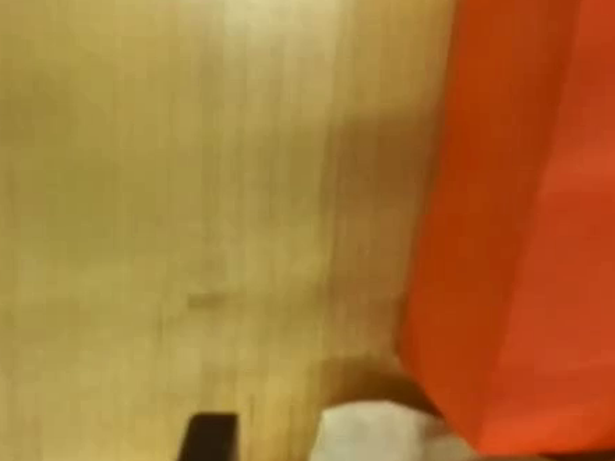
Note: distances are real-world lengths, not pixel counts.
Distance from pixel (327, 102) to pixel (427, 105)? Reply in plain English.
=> They're about 1.9 centimeters apart.
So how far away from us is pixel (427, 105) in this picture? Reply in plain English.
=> 18.4 centimeters from the camera.
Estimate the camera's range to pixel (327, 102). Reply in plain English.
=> 17.9 centimeters.
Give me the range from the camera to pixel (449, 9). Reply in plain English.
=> 17.9 centimeters from the camera.
